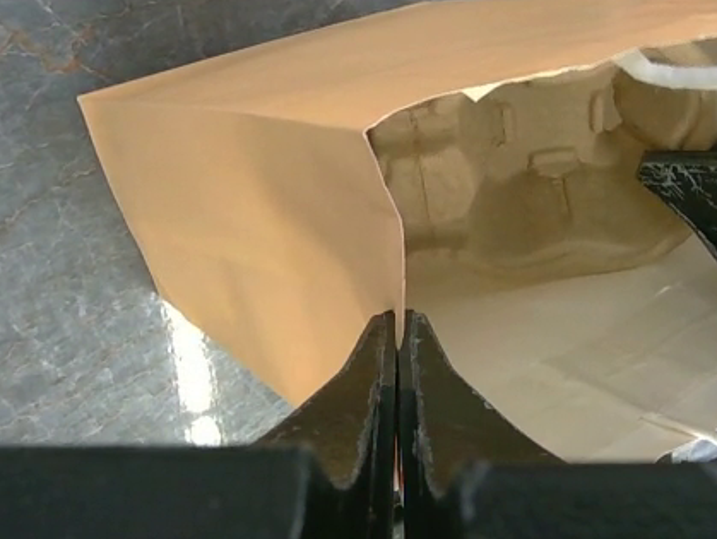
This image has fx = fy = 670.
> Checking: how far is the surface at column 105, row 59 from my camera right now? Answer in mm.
336 millimeters
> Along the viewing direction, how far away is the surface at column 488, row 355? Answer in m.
0.236 meters
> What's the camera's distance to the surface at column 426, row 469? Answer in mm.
70 millimeters
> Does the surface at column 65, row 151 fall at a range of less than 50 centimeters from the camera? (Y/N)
Y
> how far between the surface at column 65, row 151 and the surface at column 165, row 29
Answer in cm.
7.9 centimeters
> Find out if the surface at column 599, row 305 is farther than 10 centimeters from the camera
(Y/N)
Y
